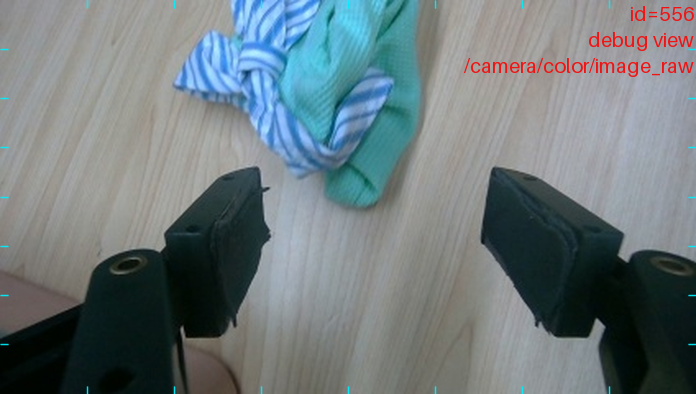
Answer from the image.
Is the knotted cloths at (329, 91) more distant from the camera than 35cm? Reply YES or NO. NO
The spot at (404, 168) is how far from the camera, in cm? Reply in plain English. Measured from the camera, the spot at (404, 168) is 18.8cm away.
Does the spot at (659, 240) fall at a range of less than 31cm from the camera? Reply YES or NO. YES
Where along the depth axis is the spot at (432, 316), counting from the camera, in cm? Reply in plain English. From where the picture was taken, the spot at (432, 316) is about 17.1cm away.
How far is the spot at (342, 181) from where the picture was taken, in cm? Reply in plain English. The spot at (342, 181) sits 17.7cm from the camera.
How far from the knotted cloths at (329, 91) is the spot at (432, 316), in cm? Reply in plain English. The distance separating the spot at (432, 316) and the knotted cloths at (329, 91) is roughly 11.5cm.
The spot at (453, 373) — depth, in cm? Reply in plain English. The image puts the spot at (453, 373) at a depth of 16.5cm.
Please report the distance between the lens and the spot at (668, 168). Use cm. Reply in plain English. The spot at (668, 168) sits 15.6cm from the camera.
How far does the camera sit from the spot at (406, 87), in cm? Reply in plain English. Relative to the camera, the spot at (406, 87) sits at a depth of 18.2cm.
